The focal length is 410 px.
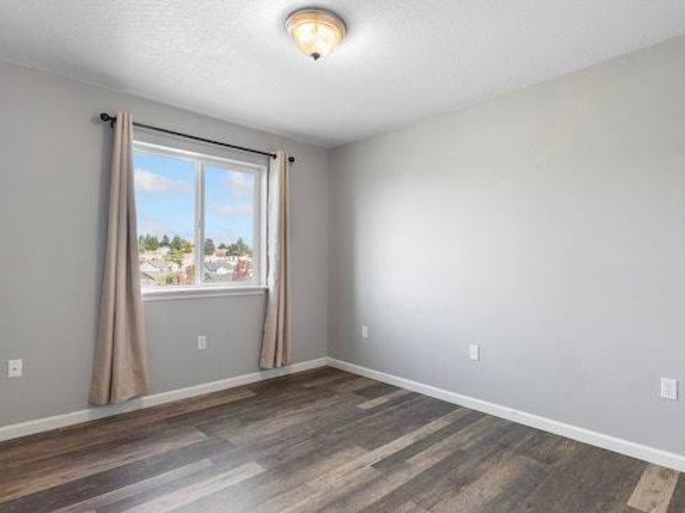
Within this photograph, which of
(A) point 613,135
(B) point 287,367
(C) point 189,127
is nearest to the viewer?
(A) point 613,135

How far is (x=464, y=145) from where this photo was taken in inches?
129

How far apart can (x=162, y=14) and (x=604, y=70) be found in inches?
101

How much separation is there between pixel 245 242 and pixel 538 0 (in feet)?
9.74

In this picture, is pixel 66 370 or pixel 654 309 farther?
pixel 66 370

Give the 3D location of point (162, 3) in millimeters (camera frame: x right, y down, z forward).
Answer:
(-880, -1241, 2079)

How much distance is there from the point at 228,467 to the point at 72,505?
0.72 meters

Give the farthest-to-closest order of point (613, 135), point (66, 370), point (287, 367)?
point (287, 367) → point (66, 370) → point (613, 135)

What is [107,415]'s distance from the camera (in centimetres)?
304

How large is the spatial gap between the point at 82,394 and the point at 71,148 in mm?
1728

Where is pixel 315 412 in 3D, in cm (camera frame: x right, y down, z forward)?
(-20, 120, 311)

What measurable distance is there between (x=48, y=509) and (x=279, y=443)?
3.84 feet

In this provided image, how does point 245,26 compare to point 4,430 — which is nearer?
point 245,26

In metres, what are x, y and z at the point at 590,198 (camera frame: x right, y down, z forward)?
(1.58, -0.37, 2.56)

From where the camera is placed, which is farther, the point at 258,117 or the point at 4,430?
the point at 258,117

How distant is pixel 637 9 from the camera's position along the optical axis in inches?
78.9

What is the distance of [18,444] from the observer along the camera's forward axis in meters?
2.59

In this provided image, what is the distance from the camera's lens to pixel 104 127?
3.08m

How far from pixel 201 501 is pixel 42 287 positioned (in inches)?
72.7

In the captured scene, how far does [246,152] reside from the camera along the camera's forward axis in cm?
385

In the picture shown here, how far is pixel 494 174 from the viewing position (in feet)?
10.1

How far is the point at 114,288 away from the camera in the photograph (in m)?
3.00

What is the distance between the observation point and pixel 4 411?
268 centimetres
